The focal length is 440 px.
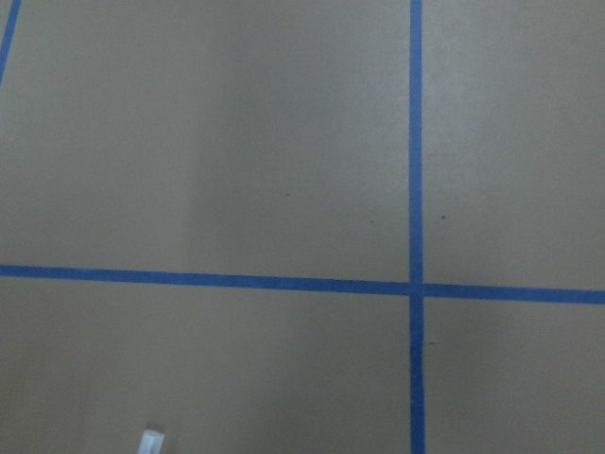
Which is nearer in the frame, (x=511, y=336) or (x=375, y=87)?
(x=511, y=336)

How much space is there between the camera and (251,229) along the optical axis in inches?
13.95

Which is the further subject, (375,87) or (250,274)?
(375,87)

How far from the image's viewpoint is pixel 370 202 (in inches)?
13.65

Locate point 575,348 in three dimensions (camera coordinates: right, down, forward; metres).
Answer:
(0.190, 0.086, 0.303)

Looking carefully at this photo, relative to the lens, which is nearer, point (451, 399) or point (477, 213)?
point (451, 399)

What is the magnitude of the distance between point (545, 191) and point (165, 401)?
0.330 metres

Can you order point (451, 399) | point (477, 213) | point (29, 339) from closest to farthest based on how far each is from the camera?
point (451, 399)
point (477, 213)
point (29, 339)

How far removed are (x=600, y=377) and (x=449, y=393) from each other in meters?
0.102

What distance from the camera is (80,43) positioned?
1.381ft

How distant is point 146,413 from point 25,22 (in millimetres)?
396

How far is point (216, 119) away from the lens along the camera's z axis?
38.2 centimetres

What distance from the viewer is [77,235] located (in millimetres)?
373

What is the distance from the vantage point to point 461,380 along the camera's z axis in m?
0.308

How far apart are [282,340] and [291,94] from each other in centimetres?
20.7

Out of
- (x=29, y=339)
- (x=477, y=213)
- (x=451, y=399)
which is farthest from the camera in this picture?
(x=29, y=339)

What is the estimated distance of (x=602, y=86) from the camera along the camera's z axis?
0.345 meters

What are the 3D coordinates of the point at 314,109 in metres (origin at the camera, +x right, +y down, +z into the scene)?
(0.010, -0.099, 0.373)

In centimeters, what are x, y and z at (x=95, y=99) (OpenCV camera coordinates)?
(-19.1, -11.6, 40.3)

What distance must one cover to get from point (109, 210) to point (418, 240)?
0.259 metres

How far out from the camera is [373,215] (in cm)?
34.4

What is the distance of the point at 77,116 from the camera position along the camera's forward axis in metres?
0.401

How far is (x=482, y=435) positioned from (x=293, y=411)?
13.2 cm
